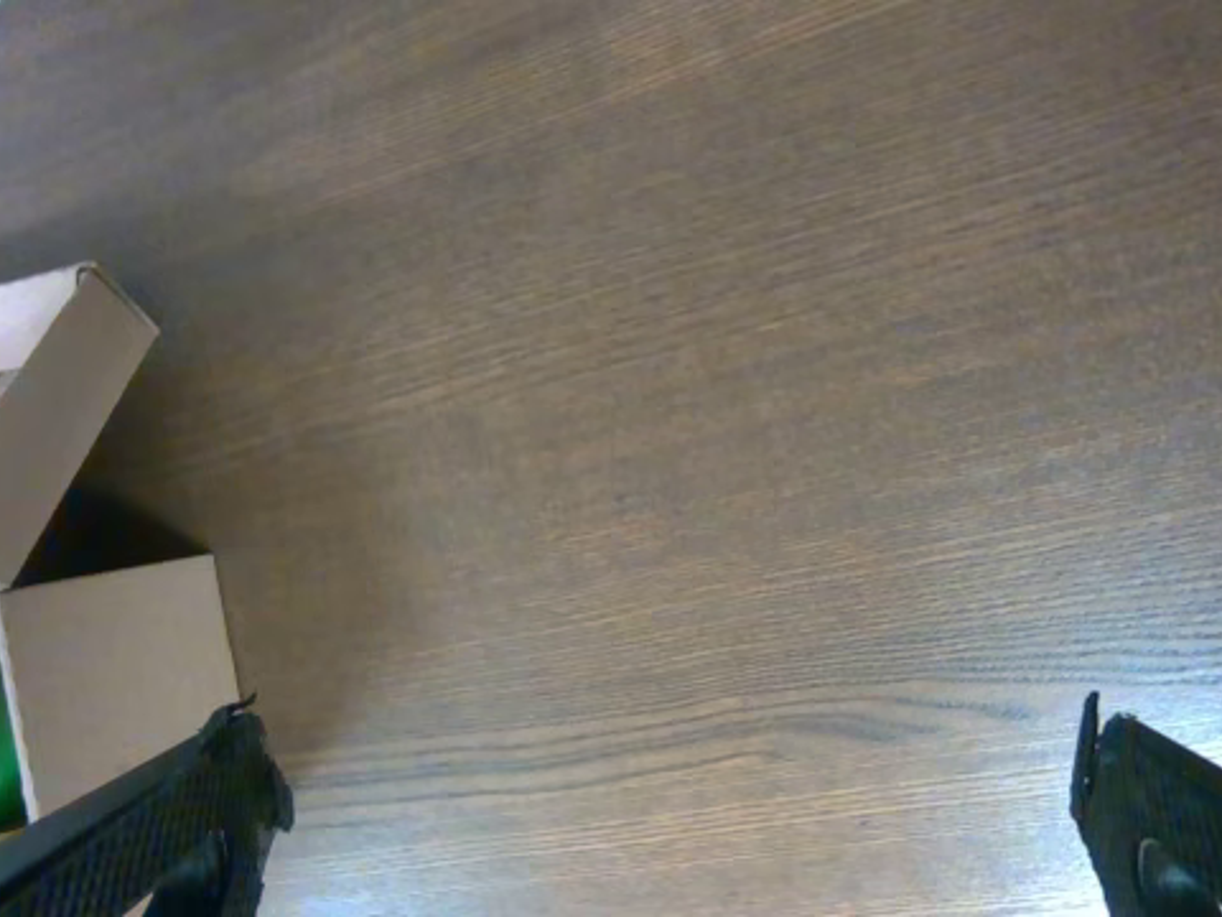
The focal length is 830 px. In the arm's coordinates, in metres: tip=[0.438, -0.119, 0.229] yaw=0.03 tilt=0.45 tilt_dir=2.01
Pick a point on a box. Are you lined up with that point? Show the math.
Box: pixel (100, 699)
Spot straight below the gripper: (803, 534)
Gap right in the picture ≈ -0.260 m
Gap up in the picture ≈ -0.061 m
Picture right, in the arm's axes = (cos(yaw), sin(yaw)) = (cos(0.03), sin(0.03)) = (1.000, 0.030)
Picture up, in the arm's axes = (-sin(yaw), cos(yaw)) = (-0.030, 1.000)
Move = gap right × picture right + gap up × picture up = -0.260 × (1.000, 0.030) + (-0.061) × (-0.030, 1.000) = (-0.258, -0.069) m
Target = tip + move = (0.438, -0.119) + (-0.258, -0.069) = (0.180, -0.188) m
Distance to move = √((-0.258)² + (-0.069)²) = 0.267 m
Lined up (within 0.02 m)? 0.267 ≥ 0.02, so no
